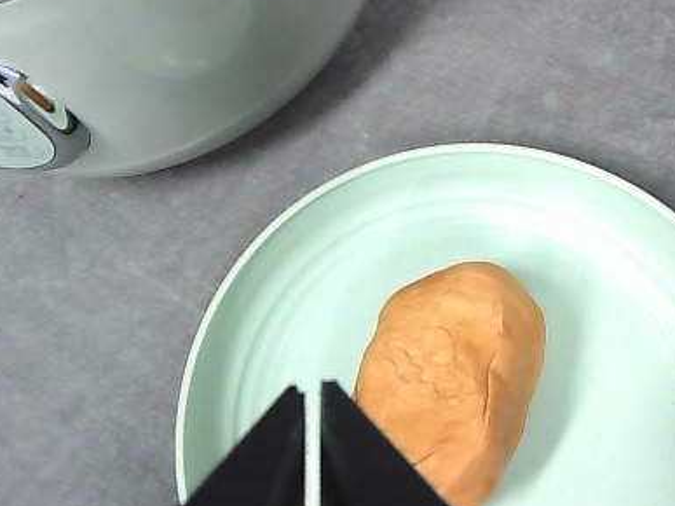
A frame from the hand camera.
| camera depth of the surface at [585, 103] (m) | 0.32 |
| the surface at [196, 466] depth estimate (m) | 0.29 |
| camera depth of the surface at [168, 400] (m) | 0.32 |
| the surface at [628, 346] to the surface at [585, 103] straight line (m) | 0.10 |
